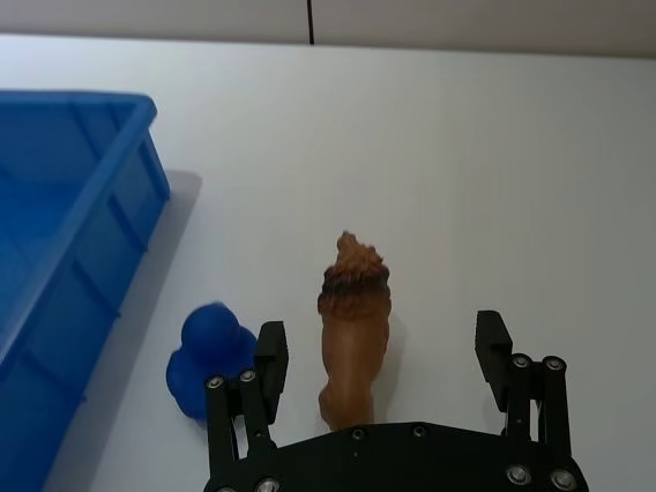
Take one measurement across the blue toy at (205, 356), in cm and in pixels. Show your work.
Physical size: about 4.5 cm
Endpoints: (172, 395), (237, 321)
Apparent size = sqrt((237 - 172)^2 + (395 - 321)^2) = 98 px
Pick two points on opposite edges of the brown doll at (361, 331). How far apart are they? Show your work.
Physical size: about 3.0 cm
Endpoints: (322, 331), (388, 331)
Apparent size = 388 - 322 = 66 px
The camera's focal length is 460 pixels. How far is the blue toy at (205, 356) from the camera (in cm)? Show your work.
Distance = focal length * physical size / apparent size = 460 * 4.5 / 98 = 21.1 cm
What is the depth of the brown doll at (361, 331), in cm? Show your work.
Distance = focal length * physical size / apparent size = 460 * 3.0 / 66 = 20.9 cm
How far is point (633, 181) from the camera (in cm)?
35.1
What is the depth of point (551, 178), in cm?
35.2
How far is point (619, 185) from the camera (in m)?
0.35
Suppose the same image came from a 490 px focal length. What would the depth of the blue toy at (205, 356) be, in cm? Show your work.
Distance = focal length * physical size / apparent size = 490 * 4.5 / 98 = 22.5 cm
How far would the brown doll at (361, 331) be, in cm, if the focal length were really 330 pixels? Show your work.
Distance = focal length * physical size / apparent size = 330 * 3.0 / 66 = 15.0 cm
